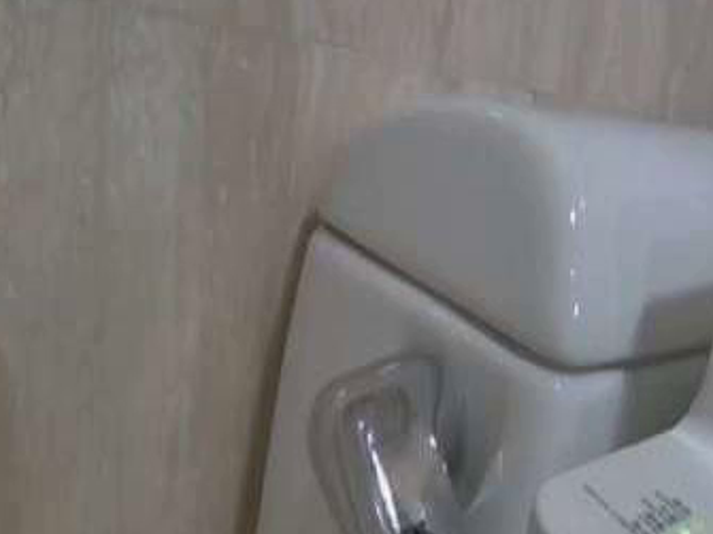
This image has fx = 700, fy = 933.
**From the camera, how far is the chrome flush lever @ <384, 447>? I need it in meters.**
0.236

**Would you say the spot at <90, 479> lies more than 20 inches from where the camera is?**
no

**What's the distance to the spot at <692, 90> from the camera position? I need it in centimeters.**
63.4

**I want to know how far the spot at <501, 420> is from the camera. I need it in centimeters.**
25.1

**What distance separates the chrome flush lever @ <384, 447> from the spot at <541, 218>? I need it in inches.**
3.3

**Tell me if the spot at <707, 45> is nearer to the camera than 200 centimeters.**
yes

